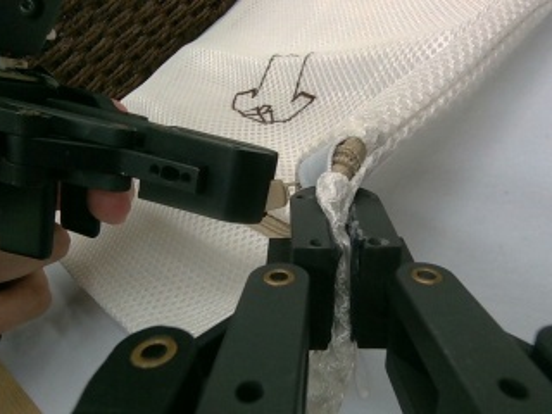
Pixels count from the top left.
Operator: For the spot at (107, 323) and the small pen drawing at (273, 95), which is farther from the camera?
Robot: small pen drawing at (273, 95)
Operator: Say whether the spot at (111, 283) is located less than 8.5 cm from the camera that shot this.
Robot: no
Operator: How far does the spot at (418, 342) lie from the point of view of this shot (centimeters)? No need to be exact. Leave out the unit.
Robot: 6
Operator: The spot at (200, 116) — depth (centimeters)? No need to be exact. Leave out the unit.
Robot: 27
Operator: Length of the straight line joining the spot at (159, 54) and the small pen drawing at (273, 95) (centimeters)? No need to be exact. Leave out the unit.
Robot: 16
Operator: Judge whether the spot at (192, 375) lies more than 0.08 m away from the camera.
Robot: no
